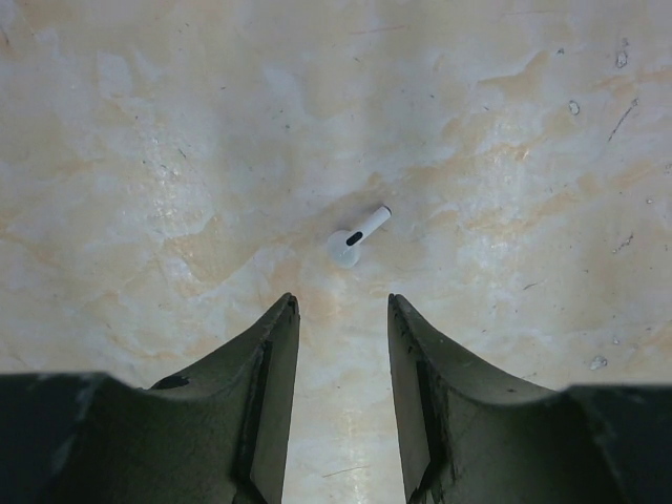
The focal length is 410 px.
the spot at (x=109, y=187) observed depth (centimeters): 17.4
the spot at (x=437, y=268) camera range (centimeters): 18.9
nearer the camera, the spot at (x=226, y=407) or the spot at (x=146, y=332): spot at (x=226, y=407)
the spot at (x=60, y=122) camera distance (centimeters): 16.5
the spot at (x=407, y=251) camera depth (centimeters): 18.7
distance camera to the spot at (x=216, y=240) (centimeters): 18.3
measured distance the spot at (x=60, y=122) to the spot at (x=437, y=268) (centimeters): 17.1
